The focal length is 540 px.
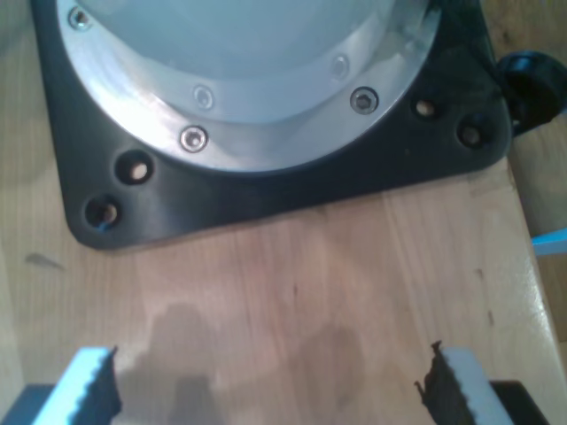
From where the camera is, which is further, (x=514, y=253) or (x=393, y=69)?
(x=514, y=253)

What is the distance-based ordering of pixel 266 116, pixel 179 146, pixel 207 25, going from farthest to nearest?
pixel 179 146 > pixel 266 116 > pixel 207 25

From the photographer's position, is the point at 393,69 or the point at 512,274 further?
the point at 512,274

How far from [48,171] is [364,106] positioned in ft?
0.347

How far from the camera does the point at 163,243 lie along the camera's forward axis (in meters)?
0.176

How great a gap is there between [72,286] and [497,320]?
0.443 ft

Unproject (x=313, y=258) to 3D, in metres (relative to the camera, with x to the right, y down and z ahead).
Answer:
(0.009, 0.014, 0.173)

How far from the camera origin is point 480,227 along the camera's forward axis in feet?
0.562

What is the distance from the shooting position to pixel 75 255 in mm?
177

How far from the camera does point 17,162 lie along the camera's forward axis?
18.1 cm

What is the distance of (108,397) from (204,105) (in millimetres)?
70

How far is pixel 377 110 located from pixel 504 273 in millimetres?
65

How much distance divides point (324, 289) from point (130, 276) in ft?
0.206

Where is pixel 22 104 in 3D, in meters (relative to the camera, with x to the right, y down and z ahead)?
(-0.088, -0.038, 0.183)

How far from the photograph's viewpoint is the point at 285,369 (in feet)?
0.558

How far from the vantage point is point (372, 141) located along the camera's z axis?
0.161 metres

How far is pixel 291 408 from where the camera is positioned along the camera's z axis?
0.169 meters

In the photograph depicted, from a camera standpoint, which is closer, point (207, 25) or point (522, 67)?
point (207, 25)

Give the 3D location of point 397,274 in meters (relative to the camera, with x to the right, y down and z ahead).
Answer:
(0.036, 0.018, 0.171)

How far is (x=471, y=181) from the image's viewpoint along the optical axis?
0.567 ft

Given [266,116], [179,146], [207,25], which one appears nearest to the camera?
[207,25]

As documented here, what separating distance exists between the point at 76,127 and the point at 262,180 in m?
0.064

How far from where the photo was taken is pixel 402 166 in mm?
168
